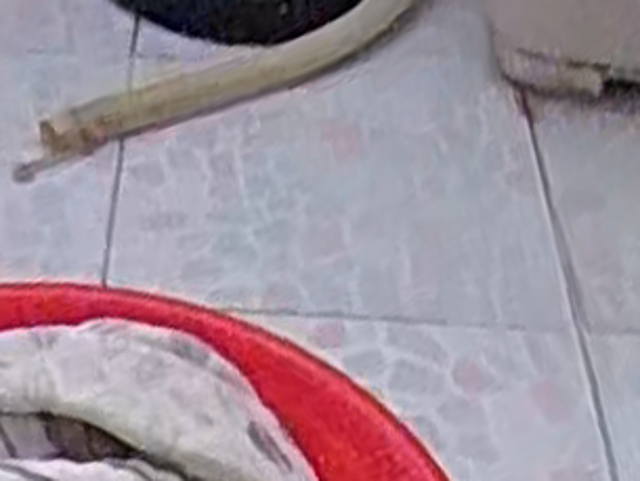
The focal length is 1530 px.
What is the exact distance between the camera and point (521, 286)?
3.135 ft

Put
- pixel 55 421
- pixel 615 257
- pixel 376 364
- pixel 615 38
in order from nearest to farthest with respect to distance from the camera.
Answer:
pixel 55 421 < pixel 376 364 < pixel 615 257 < pixel 615 38

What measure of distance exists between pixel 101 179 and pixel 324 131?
165 mm

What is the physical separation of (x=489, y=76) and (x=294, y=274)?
0.849 ft

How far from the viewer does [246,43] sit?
1.154 metres

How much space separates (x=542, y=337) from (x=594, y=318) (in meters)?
0.039

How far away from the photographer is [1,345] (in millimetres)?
668

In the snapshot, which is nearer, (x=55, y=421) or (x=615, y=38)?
(x=55, y=421)

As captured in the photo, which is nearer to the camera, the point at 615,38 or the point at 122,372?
the point at 122,372

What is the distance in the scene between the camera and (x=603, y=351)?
0.927 m

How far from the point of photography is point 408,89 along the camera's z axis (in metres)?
1.128

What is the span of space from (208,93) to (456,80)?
0.601 ft

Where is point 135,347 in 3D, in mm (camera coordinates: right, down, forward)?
(-82, 47, 671)

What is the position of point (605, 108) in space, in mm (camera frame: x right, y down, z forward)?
(208, -96, 1136)

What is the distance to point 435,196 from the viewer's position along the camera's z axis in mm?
1023

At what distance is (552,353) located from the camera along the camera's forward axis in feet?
3.020

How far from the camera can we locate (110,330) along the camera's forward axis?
2.225 feet

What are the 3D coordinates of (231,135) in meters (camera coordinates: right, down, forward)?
(-0.062, -0.074, 1.077)

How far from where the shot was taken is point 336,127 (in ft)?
3.589

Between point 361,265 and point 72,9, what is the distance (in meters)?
0.309

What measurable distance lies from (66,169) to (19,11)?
0.154 metres

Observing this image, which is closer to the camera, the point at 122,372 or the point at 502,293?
the point at 122,372

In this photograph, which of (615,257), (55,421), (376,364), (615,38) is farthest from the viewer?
(615,38)
